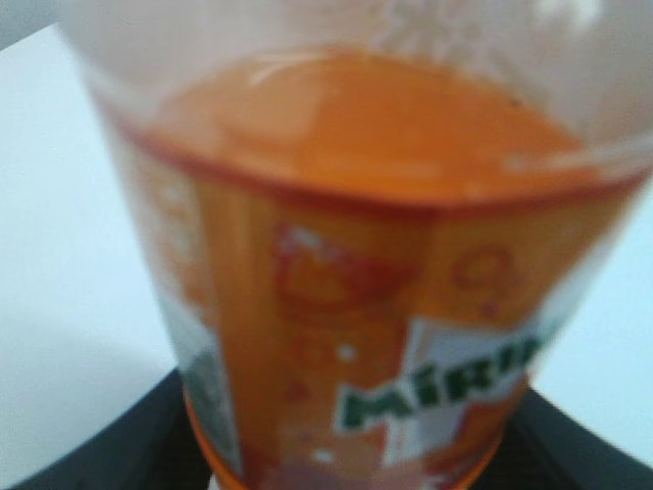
- How far from the camera would you say the point at 83,314 is?
- about 207 mm
- Is the camera more than 100 mm away from the point at 10,427? Return a boolean.
- true
- From where this photo was taken, how far away is the point at 601,301?
- about 231 mm
